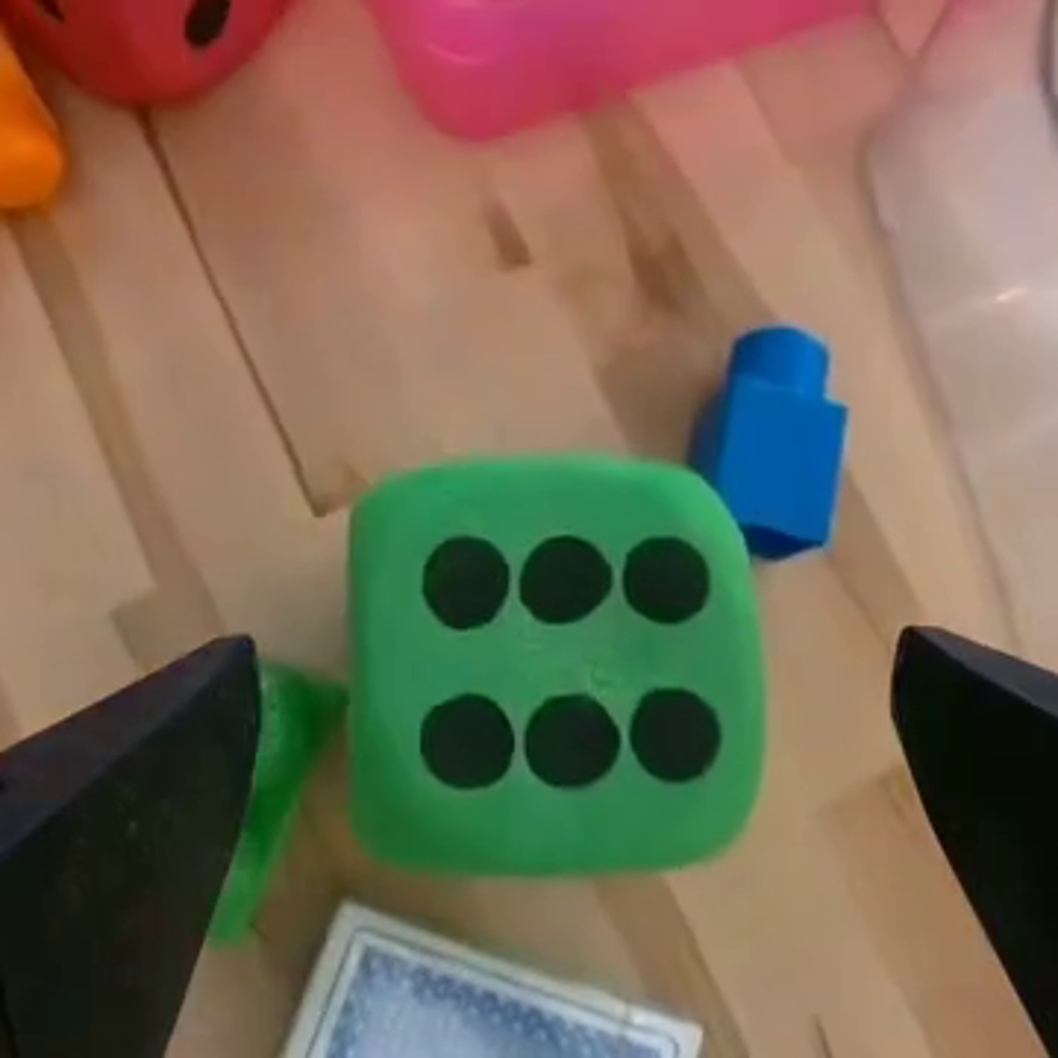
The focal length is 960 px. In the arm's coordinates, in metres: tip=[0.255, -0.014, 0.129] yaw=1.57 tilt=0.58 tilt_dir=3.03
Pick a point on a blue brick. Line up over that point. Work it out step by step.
Blue brick: pixel (777, 436)
Going straight down, the gripper lands at: (544, 708)
Offset right in the picture ≈ 0.064 m
Offset up in the picture ≈ 0.069 m
Picture right, in the arm's axes = (cos(yaw), sin(yaw)) = (cos(1.57), sin(1.57)) = (0.001, 1.000)
Picture up, in the arm's axes = (-sin(yaw), cos(yaw)) = (-1.000, 0.001)
Move = offset right · picture right + offset up · picture up = 0.064 · (0.001, 1.000) + 0.069 · (-1.000, 0.001) = (-0.069, 0.064) m
New position = tip + move = (0.255, -0.014) + (-0.069, 0.064) = (0.186, 0.050) m
Distance to move = √((-0.069)² + 0.064²) = 0.094 m
Lined up before the move (within 0.02 m)? 0.094 ≥ 0.02, so no
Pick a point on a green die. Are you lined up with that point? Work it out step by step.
Green die: pixel (559, 706)
Going straight down, the gripper lands at: (544, 708)
Offset right in the picture ≈ 0.003 m
Offset up in the picture ≈ 0.000 m
Picture right, in the arm's axes = (cos(yaw), sin(yaw)) = (cos(1.57), sin(1.57)) = (0.001, 1.000)
Picture up, in the arm's axes = (-sin(yaw), cos(yaw)) = (-1.000, 0.001)
Move = offset right · picture right + offset up · picture up = 0.003 · (0.001, 1.000) + 0.000 · (-1.000, 0.001) = (0.000, 0.003) m
New position = tip + move = (0.255, -0.014) + (0.000, 0.003) = (0.255, -0.011) m
Distance to move = √(0.000² + 0.003²) = 0.003 m
Lined up (within 0.02 m)? 0.003 < 0.02, so yes
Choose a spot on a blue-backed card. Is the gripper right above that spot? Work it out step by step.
Blue-backed card: pixel (501, 997)
Going straight down, the gripper lands at: (544, 708)
Offset right in the picture ≈ -0.004 m
Offset up in the picture ≈ -0.065 m
Picture right, in the arm's axes = (cos(yaw), sin(yaw)) = (cos(1.57), sin(1.57)) = (0.001, 1.000)
Picture up, in the arm's axes = (-sin(yaw), cos(yaw)) = (-1.000, 0.001)
Move = offset right · picture right + offset up · picture up = -0.004 · (0.001, 1.000) + (-0.065) · (-1.000, 0.001) = (0.065, -0.004) m
New position = tip + move = (0.255, -0.014) + (0.065, -0.004) = (0.320, -0.018) m
Distance to move = √(0.065² + (-0.004)²) = 0.065 m
Lined up (within 0.02 m)? 0.065 ≥ 0.02, so no
